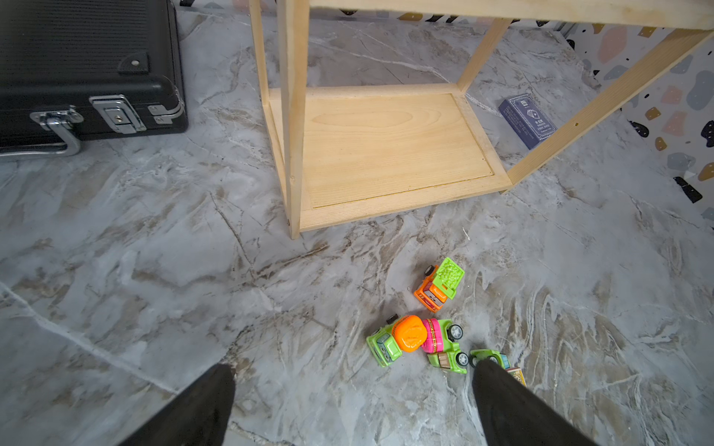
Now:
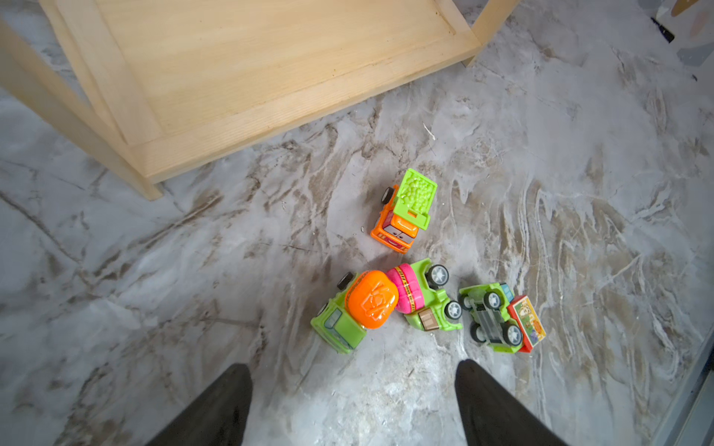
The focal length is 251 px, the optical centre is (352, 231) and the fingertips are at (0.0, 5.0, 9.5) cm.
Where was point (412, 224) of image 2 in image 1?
[443, 293]
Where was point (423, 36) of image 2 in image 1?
[471, 173]
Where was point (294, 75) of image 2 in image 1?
[386, 186]
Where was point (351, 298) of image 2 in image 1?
[397, 328]
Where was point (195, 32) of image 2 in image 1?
[337, 154]
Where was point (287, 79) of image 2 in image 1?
[381, 187]
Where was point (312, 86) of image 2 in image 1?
[395, 193]
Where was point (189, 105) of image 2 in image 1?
[326, 193]
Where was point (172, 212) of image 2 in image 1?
[301, 248]
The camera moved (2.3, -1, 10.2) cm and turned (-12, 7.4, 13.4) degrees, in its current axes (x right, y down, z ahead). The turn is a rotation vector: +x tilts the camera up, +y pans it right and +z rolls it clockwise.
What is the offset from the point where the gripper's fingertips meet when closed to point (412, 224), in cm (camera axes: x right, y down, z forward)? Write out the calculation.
Same point in image 1: (443, 293)
Lens distortion: small
Corrected for the turn = (443, 293) rotated by (12, -7.4, -13.4) degrees = (412, 221)
Shift in y = 221 - 224 = -3 px, too small to triangulate
Estimated depth ≈ 16.4 cm
Right of the camera = (x - centre x) × depth / focal length = (412 - 352) × 16.4 / 251 = 3.9 cm
Down from the camera = (y - centre y) × depth / focal length = (224 - 231) × 16.4 / 251 = -0.5 cm
From the fingertips = (right, down, depth) - fingertips = (3.9, -0.5, 16.4) - (0.0, 5.0, 9.5) = (3.9, -5.5, 6.9) cm
If I closed now, would that point be between the fingertips? no
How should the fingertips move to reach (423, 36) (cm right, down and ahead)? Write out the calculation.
Same point in image 1: (471, 173)
Lens distortion: small, but non-square pixels can throw off triangulation
Estimated depth ≈ 22.1 cm
Right of the camera ≈ 6.2 cm
Down from the camera ≈ -16.1 cm
From the fingertips = (right, down, depth) - fingertips = (6.2, -16.1, 22.1) - (0.0, 5.0, 9.5) = (6.2, -21.1, 12.6) cm
If I closed now, would that point be between the fingertips? no
